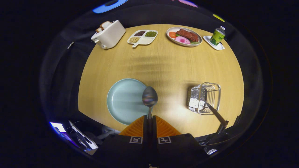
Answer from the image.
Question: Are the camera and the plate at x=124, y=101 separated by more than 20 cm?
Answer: Yes.

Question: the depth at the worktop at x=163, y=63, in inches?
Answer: 12.5 in.

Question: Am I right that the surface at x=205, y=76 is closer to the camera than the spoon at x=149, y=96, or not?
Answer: No.

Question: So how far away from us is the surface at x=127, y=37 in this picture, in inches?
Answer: 16.0 in.

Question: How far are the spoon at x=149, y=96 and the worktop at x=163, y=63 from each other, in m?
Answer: 0.223 m.

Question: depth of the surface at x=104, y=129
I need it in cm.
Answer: 112.2 cm.

